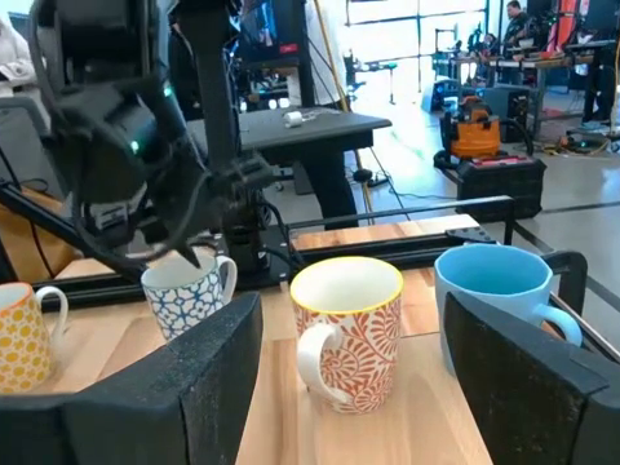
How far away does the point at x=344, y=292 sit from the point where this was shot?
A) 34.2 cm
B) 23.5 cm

A

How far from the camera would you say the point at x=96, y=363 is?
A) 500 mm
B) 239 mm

A

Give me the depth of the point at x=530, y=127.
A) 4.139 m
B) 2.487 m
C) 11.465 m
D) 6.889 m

A

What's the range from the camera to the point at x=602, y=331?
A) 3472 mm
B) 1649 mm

B

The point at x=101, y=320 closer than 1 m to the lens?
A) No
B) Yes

B

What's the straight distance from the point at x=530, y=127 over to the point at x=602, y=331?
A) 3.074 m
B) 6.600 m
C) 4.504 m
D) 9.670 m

A

